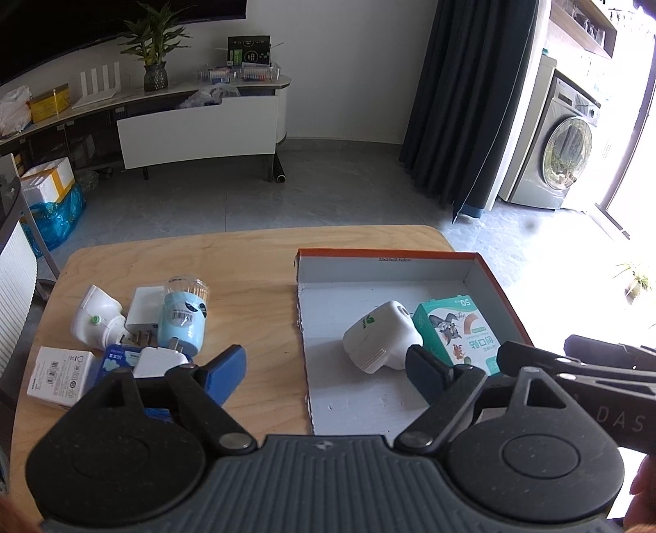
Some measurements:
Prompt: is the TV bench near [197, 135] nearer to camera compared to the white plug near [99, 316]
a) No b) Yes
Response: a)

Prompt: distance camera the washing machine near [562, 160]
a) 0.73 m b) 1.29 m
Response: b)

Prompt: How much farther into the scene does the pale blue toothpick jar near [183, 316] lie than the white charger near [158, 361]?
a) 0.05 m b) 0.10 m
Response: a)

Prompt: Which is closer to the camera if you compare the green bandage carton near [463, 332] and the open orange-rimmed cardboard box near [386, 255]?
a) the open orange-rimmed cardboard box b) the green bandage carton
Response: b)

Prompt: How far off is the dark curtain near [472, 103] from whoever took this picture?
a) 0.95 m b) 0.48 m
Response: a)

Prompt: depth of the wooden table near [246, 263]
a) 0.36 m b) 0.17 m c) 0.08 m
Response: a)

Prompt: At what distance from the camera does point [297, 315] appear?
a) 0.59 m b) 0.31 m c) 0.17 m
Response: b)

Prompt: I'd like the distance from the camera to point [140, 266].
a) 0.33 m b) 0.71 m
Response: a)

